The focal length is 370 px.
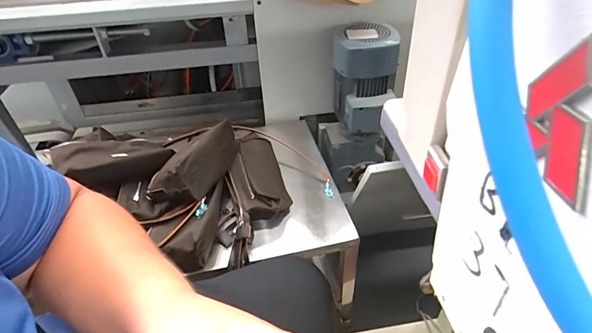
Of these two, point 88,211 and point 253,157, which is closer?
point 88,211

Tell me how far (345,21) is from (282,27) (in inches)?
6.25

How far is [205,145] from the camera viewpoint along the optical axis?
808mm

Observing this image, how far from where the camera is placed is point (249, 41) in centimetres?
100.2

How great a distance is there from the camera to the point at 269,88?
1.09m

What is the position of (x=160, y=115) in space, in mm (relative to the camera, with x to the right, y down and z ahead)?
(-571, -214, 1582)

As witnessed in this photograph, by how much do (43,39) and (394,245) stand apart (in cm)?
119.8

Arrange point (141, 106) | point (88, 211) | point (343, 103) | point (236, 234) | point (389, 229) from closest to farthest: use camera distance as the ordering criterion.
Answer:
1. point (88, 211)
2. point (236, 234)
3. point (343, 103)
4. point (389, 229)
5. point (141, 106)

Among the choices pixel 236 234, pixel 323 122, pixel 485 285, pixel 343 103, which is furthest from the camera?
pixel 323 122

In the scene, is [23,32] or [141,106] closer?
[23,32]

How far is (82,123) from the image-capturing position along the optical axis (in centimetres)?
153.7

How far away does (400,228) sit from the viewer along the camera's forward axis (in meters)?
1.31

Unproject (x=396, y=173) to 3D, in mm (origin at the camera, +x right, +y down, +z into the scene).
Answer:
(200, 15, 744)

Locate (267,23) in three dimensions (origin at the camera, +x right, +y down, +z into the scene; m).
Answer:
(-0.072, -0.360, 0.940)

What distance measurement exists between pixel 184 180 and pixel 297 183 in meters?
0.30

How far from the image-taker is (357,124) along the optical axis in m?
0.92

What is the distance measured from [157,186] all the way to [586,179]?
769mm

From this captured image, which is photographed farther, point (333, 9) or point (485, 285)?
point (333, 9)

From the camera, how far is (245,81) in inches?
63.40

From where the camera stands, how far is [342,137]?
3.350 feet

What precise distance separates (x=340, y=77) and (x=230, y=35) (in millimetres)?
329

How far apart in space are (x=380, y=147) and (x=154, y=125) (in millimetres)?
970

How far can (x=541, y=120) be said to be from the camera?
0.316 ft
